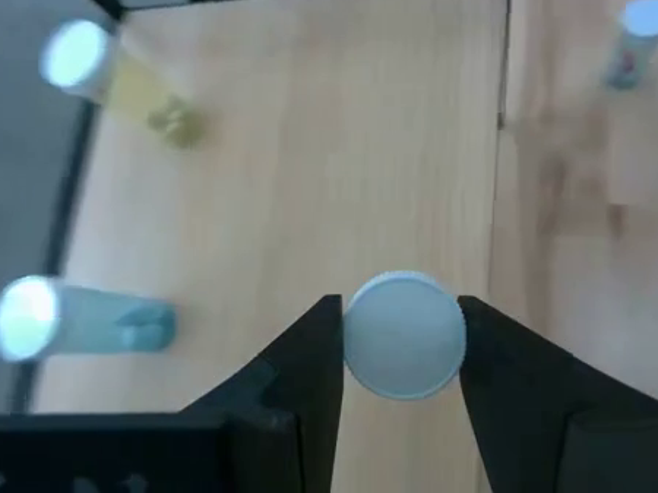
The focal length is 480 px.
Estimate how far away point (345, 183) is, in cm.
19.7
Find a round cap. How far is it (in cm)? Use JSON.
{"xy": [24, 318], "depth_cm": 14.9}
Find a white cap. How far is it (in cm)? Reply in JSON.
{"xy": [404, 318], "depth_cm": 10.0}
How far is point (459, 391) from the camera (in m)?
0.17
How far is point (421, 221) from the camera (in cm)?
18.5
